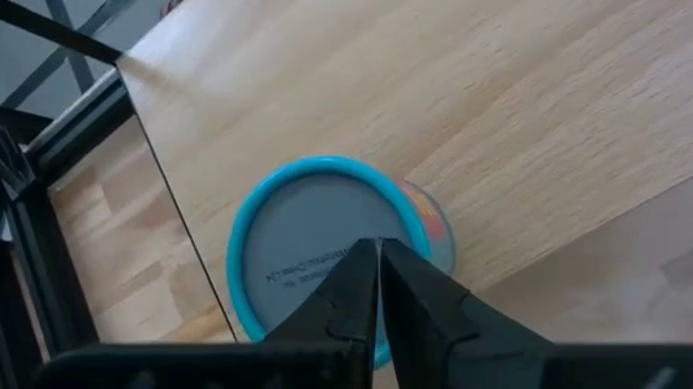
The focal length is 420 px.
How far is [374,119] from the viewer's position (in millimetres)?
176

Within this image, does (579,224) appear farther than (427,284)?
Yes

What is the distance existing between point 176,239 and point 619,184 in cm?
23.3

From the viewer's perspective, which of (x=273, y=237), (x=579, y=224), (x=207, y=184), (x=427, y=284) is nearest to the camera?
(x=427, y=284)

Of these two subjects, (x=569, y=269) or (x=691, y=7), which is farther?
(x=569, y=269)

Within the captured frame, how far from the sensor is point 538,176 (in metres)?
0.154

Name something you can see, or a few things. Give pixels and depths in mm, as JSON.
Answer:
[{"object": "blue-rimmed can", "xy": [325, 251], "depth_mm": 121}]

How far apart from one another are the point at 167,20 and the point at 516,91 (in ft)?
0.583

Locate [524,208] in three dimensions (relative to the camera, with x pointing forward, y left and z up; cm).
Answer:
(15.4, -6.5, -0.5)

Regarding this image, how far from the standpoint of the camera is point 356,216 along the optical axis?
11.9 cm

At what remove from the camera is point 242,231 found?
128mm

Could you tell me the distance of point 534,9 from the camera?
0.156 metres

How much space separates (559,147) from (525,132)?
0.50 inches

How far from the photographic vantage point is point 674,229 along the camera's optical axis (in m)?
0.174

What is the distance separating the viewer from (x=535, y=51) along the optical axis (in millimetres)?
156

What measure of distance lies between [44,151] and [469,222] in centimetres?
28.3

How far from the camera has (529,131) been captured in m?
0.155

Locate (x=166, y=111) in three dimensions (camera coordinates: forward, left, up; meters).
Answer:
(0.213, 0.093, 0.043)
